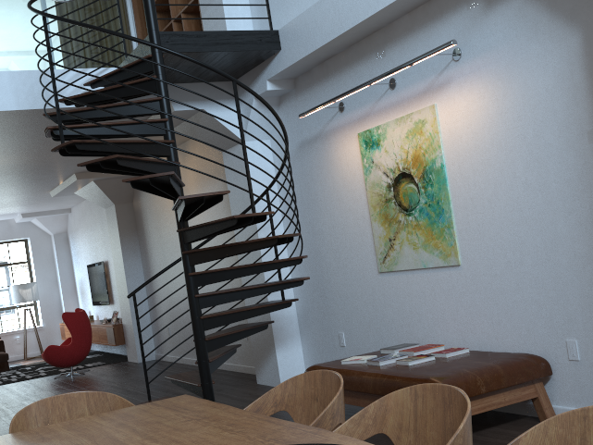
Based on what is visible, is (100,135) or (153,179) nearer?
(153,179)

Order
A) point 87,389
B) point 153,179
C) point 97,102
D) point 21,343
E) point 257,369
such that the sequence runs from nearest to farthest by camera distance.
point 153,179 < point 97,102 < point 257,369 < point 87,389 < point 21,343

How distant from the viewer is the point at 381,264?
694cm

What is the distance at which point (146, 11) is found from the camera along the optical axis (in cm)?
691

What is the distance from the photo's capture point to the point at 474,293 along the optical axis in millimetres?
5931

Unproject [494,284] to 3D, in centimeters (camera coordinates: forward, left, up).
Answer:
(573, -138, -43)

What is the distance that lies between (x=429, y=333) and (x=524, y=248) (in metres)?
1.33

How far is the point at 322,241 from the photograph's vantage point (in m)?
7.82

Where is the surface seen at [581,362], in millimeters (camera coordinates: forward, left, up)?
(5097, -1770, -868)

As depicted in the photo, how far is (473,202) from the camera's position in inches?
230

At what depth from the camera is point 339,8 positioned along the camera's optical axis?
21.4 ft

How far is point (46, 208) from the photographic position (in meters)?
16.4

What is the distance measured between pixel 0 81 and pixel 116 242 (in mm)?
6056

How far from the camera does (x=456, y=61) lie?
5816 mm

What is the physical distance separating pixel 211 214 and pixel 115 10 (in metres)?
3.05

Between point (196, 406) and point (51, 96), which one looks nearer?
point (196, 406)

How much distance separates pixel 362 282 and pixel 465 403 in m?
4.79

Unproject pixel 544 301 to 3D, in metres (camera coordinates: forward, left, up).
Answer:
(5.32, -1.60, -0.51)

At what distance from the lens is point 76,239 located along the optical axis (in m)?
17.0

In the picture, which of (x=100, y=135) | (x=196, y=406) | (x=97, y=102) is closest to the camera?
(x=196, y=406)

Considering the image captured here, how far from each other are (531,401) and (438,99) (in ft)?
7.32

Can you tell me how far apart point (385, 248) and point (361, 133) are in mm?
996

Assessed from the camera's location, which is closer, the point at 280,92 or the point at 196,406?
the point at 196,406
